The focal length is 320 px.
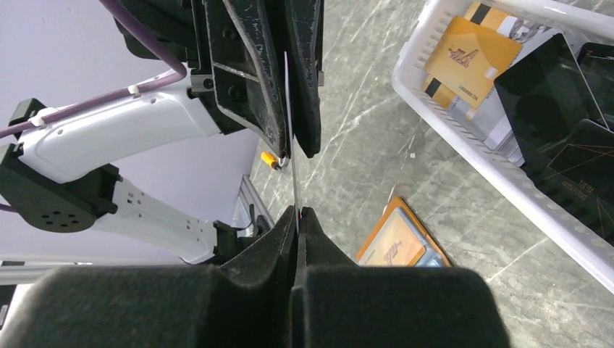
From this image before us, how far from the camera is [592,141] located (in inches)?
7.24

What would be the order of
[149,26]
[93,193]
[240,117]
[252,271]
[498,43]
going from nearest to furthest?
1. [252,271]
2. [240,117]
3. [149,26]
4. [498,43]
5. [93,193]

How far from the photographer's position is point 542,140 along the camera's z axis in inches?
8.22

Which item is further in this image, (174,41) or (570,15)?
(174,41)

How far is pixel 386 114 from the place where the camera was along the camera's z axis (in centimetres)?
38.3

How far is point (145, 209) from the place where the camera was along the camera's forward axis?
0.428m

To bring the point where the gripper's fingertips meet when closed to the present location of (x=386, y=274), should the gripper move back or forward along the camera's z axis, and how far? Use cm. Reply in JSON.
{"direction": "back", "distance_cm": 11.7}

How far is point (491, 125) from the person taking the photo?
241mm

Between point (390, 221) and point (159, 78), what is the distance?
27.2cm

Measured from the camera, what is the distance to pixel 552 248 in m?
0.214

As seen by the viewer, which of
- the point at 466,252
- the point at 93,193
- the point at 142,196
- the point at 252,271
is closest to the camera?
the point at 252,271

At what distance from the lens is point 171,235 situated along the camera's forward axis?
0.467m

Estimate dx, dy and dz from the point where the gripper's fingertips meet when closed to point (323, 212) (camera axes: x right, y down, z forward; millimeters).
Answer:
(22, 42, 337)

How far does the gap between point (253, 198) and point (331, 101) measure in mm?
368

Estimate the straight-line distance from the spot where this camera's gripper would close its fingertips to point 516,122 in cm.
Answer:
17.6

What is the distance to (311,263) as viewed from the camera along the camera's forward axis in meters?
0.080

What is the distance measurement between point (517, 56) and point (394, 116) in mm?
152

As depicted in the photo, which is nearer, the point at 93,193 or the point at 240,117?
the point at 240,117

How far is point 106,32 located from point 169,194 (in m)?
0.391

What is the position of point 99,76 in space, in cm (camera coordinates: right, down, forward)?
(-44.5, -20.0, 65.0)

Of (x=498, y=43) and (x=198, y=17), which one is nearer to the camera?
(x=198, y=17)

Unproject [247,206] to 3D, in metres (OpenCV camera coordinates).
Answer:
(-0.168, 0.088, 0.808)

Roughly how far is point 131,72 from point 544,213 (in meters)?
0.755

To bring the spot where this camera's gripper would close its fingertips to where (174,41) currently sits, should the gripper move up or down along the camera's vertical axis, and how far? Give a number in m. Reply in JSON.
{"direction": "up", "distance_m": 0.115}

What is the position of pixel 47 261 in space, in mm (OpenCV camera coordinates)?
(-625, 209, 732)

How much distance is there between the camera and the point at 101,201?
36.2 centimetres

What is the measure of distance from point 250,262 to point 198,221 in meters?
0.482
